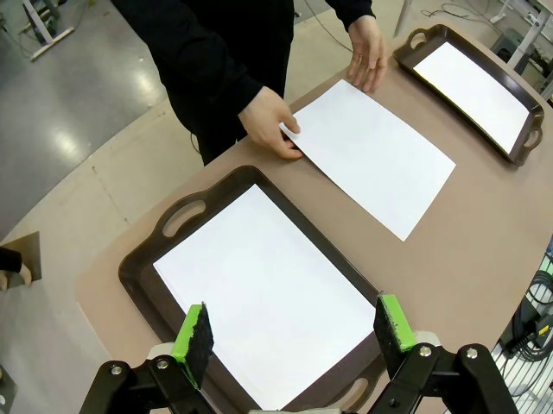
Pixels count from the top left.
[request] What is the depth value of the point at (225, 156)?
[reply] 550 mm
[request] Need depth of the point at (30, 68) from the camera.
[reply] 1997 mm
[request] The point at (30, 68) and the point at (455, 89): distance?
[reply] 3136 mm
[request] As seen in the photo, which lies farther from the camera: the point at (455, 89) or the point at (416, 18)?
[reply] the point at (416, 18)
